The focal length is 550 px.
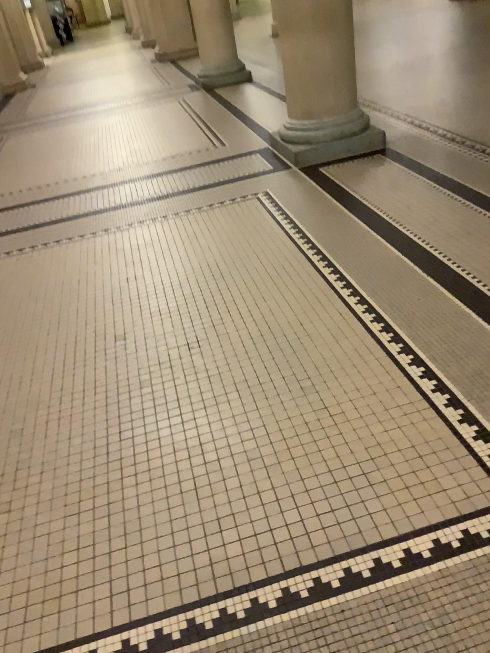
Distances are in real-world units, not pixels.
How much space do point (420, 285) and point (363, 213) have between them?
0.94 m

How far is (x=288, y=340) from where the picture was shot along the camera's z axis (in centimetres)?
227

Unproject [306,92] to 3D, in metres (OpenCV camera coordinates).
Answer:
(0.46, -1.75, 4.07)

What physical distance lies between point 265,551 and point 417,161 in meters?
3.25

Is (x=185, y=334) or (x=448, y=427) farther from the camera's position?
(x=185, y=334)

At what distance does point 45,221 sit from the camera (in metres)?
4.12

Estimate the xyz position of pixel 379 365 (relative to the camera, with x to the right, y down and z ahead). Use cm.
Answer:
(50, 15, 203)

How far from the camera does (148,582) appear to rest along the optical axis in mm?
1439

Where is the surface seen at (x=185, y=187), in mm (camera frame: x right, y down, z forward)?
(-468, -1086, 4263)

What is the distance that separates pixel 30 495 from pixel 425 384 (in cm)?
137

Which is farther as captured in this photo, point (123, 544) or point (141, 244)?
point (141, 244)

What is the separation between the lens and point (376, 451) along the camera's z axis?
169 cm

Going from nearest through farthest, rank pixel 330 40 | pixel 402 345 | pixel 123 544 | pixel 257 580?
1. pixel 257 580
2. pixel 123 544
3. pixel 402 345
4. pixel 330 40

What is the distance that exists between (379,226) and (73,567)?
7.62 feet

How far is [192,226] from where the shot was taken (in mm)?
3539

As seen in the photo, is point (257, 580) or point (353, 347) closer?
point (257, 580)

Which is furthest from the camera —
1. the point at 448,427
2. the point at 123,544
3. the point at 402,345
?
the point at 402,345

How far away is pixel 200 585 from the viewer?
1411mm

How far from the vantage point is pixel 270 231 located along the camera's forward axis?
326cm

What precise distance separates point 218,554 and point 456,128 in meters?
4.11

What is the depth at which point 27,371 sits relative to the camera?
7.95 ft

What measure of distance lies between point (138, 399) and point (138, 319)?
63cm

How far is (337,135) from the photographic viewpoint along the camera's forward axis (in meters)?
4.18
